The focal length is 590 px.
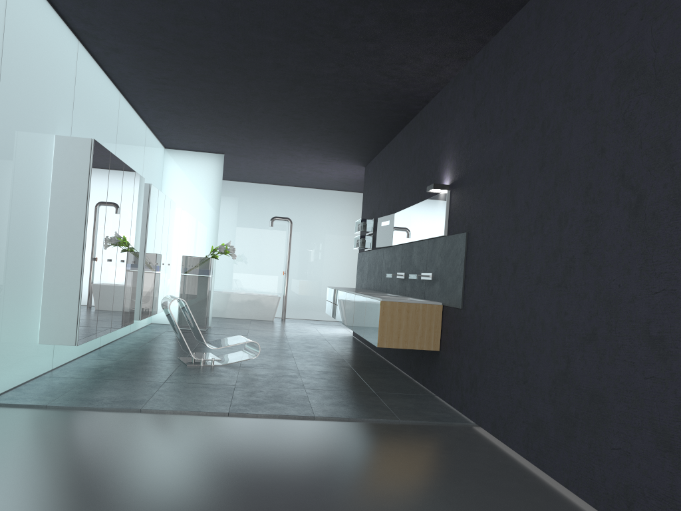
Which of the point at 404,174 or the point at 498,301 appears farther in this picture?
the point at 404,174

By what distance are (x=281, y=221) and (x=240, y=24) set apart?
35.7 feet

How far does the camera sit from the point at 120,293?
7.96 m

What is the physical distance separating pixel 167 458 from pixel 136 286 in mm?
5390

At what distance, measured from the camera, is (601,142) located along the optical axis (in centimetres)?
380

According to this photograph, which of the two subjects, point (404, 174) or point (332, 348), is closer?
point (404, 174)

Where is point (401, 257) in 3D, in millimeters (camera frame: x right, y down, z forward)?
(930, -171, 9013)

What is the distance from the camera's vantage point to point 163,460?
156 inches

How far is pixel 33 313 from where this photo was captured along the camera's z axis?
19.7 ft

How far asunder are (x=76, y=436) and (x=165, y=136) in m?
8.26

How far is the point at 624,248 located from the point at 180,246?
1057 cm

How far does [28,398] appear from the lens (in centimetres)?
529

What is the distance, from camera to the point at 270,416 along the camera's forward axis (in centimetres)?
536

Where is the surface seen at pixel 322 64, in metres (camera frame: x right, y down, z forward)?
(-0.21, -2.41, 6.97)

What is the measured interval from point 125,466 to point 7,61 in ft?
11.8

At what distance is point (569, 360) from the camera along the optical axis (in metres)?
3.99

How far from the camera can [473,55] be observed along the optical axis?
20.9 ft

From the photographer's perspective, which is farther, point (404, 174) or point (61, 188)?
point (404, 174)

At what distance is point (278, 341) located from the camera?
11.1 meters

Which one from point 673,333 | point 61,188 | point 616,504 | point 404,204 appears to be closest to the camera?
point 673,333

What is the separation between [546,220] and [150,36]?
473 cm

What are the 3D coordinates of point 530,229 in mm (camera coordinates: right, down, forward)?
(1524, -309, 4731)

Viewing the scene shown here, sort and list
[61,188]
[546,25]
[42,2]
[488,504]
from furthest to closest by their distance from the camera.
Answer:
[61,188] > [42,2] > [546,25] > [488,504]
